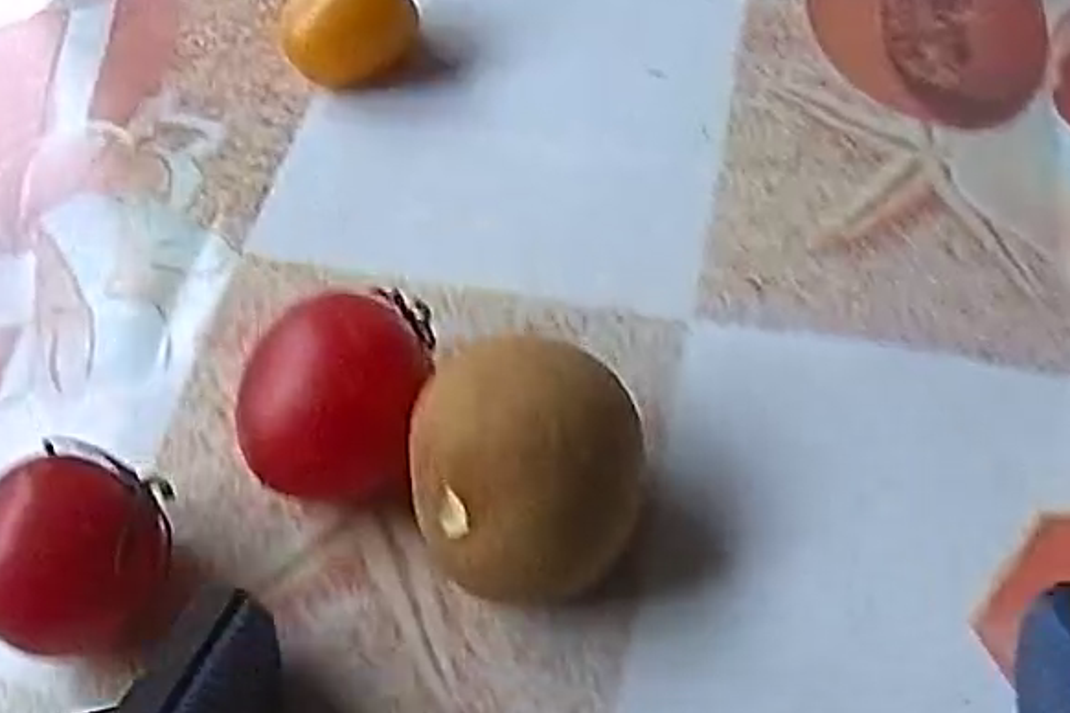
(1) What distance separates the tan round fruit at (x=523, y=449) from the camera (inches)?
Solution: Depth: 4.4 in.
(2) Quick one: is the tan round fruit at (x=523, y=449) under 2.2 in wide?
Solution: Yes.
